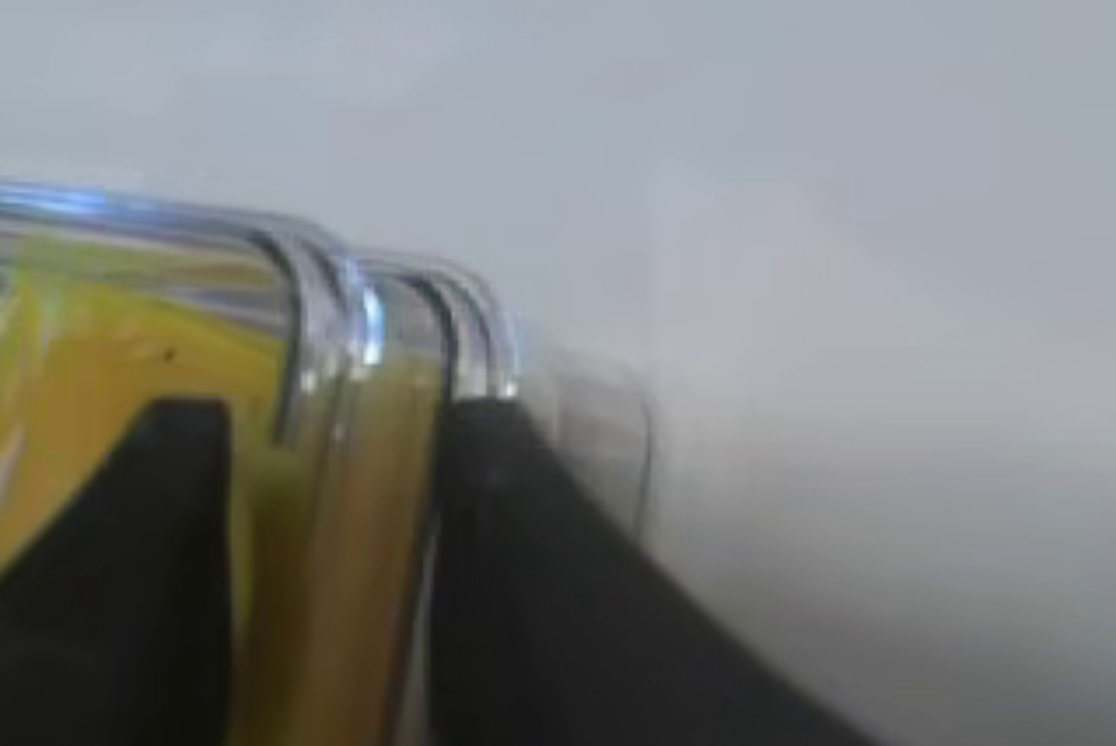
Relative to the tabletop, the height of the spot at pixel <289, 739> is 63 millimetres.
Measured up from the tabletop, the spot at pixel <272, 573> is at 68 millimetres.
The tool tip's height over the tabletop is 77 millimetres.
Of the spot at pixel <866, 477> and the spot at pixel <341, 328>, the spot at pixel <866, 477> is lower.
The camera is 179 millimetres above the tabletop.
